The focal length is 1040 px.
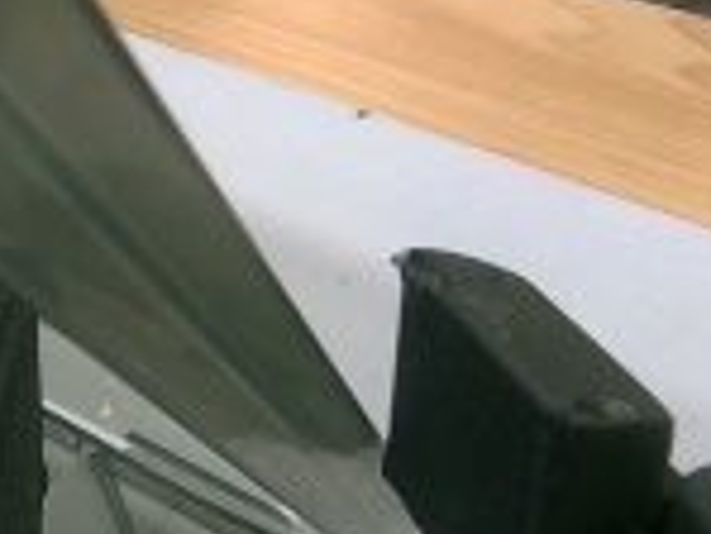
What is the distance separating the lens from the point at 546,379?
0.279 feet

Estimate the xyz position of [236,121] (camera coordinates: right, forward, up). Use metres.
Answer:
(-0.032, 0.274, 0.038)

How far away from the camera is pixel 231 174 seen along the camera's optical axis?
0.260m

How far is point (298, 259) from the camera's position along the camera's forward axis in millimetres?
241

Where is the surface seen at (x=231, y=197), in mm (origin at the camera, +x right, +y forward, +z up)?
(-31, 255, 17)

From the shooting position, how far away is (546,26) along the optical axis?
0.332 meters

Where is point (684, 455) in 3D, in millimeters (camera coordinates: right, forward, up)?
(60, 208, -36)

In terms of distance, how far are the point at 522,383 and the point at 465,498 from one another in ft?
0.049

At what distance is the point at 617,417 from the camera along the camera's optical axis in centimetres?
8.0

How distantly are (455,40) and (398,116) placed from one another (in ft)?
0.123

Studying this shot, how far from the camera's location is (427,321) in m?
0.102

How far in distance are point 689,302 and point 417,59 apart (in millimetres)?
125

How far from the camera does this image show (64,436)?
0.556 ft

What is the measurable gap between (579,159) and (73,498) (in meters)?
0.180

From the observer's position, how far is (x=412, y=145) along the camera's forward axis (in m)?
0.266

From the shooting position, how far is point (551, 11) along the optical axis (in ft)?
1.105

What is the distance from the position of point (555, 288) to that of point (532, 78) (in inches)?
3.93
